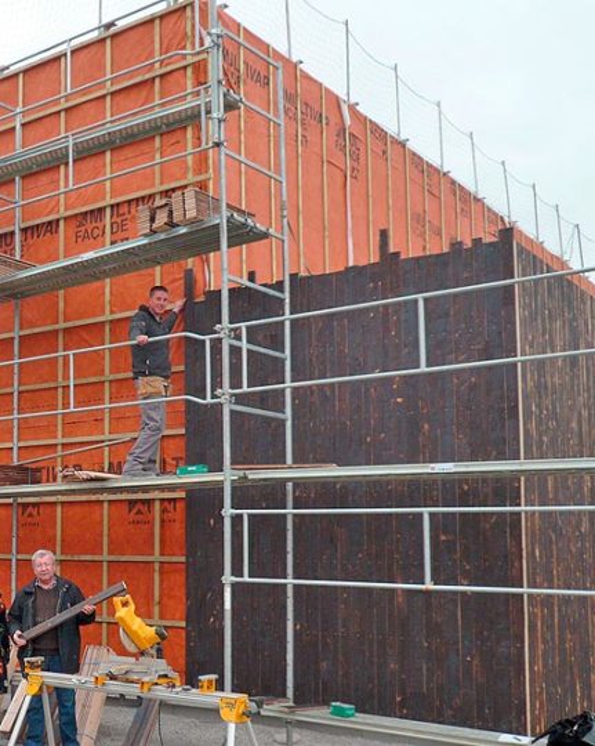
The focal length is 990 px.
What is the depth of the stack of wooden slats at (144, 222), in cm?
982.8
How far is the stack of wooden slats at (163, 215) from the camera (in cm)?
967.2
